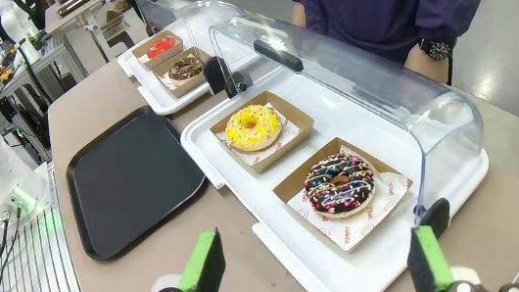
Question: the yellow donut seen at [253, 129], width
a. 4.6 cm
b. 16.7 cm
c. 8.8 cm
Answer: c

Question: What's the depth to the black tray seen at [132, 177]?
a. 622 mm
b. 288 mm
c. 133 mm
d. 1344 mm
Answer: a

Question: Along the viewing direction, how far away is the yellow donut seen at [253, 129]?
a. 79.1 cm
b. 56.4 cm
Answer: b

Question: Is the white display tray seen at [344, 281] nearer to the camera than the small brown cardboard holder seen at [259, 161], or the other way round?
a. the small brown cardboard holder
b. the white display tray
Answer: b

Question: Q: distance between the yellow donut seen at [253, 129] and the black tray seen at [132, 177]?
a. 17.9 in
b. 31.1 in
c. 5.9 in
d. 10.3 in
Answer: d

